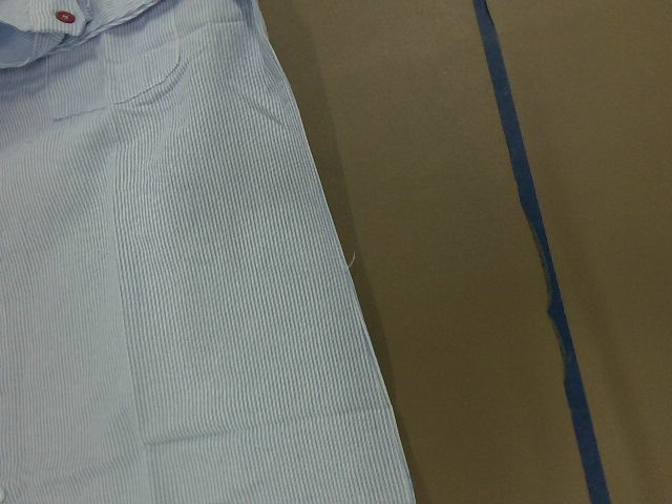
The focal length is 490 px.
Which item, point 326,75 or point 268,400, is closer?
point 268,400

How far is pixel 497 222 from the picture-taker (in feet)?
0.974

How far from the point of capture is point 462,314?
0.962ft

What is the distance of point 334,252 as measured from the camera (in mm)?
311

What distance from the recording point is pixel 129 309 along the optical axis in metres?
0.333

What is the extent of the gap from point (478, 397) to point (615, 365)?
0.078 meters

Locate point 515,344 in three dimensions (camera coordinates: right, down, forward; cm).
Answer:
(10.4, 5.5, 28.5)

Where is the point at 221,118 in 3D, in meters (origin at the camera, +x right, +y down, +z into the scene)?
(-0.081, -0.092, 0.338)

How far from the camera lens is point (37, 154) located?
0.366 meters

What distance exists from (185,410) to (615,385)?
0.260 meters

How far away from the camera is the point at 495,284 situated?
11.49 inches

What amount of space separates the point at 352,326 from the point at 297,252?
0.059 metres

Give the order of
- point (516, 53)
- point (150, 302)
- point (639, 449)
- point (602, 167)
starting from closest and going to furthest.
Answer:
point (639, 449) → point (602, 167) → point (516, 53) → point (150, 302)

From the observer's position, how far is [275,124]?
1.082ft

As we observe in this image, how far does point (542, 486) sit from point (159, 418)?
0.778 feet

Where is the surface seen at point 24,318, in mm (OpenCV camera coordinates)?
(-226, 49, 351)

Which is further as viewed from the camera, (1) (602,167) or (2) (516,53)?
(2) (516,53)

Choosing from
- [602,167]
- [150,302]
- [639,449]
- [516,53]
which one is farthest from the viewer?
[150,302]

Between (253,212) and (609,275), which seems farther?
(253,212)

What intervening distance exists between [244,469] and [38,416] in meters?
0.157

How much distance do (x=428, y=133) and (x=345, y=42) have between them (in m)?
0.089

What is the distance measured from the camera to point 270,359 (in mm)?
310

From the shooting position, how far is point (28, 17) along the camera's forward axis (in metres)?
0.364
